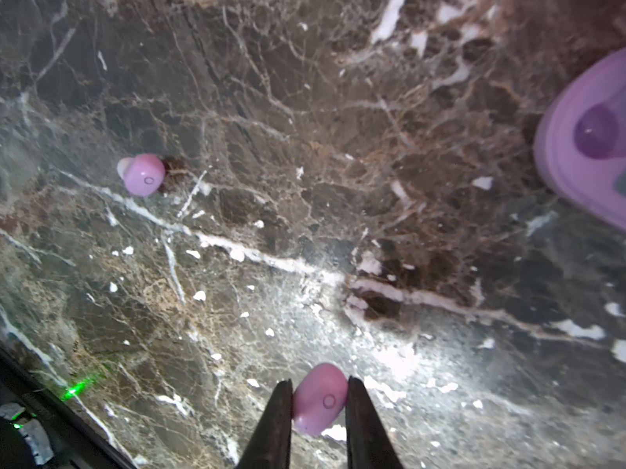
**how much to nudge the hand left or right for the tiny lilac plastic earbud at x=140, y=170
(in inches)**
Left: 3.3 in

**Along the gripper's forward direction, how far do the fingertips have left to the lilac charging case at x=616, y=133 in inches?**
0.5 in

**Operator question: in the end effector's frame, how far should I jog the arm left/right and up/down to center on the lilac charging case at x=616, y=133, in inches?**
Right: 3.2 in, up: 3.2 in

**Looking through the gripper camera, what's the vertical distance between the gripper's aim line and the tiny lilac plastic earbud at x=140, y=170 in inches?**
Up: 2.3 in

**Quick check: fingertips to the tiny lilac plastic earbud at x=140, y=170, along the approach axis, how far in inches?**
2.7 in

